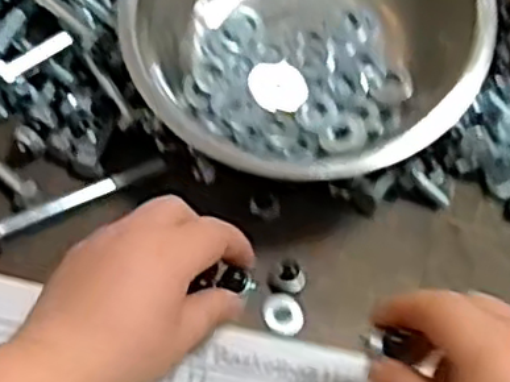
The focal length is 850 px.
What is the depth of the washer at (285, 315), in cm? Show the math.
Opposite edges: (282, 293), (282, 337)
Actual size ≈ 2.3 cm
Size in pixels = 337 - 293 = 44 px
Depth = focal length · actual size / size in pixels = 850 · 2.3 / 44 = 44.4 cm
